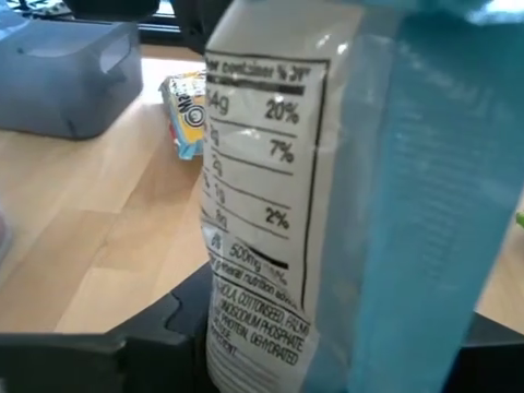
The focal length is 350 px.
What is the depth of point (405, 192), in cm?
4.4
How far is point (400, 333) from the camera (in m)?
0.050
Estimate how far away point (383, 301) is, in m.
0.048
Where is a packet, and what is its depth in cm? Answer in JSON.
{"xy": [381, 99], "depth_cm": 4.1}
